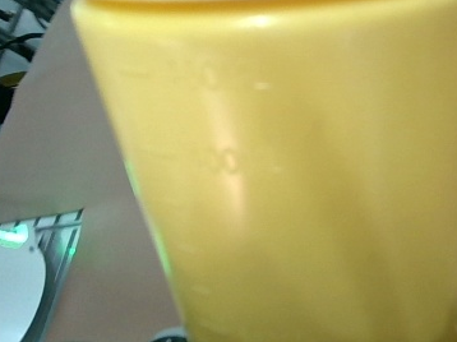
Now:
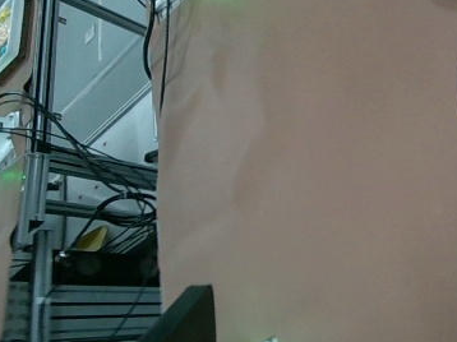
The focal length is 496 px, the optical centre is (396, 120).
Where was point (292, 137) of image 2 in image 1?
hidden
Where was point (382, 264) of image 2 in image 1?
hidden
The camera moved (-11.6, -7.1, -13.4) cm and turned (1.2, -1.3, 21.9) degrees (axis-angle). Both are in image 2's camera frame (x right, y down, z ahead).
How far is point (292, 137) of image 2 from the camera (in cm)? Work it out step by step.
Same point in image 1: hidden, so can't triangulate
Depth ≈ 83.4 cm
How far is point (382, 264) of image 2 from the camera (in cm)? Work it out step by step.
Same point in image 1: hidden, so can't triangulate
Depth ≈ 66.4 cm
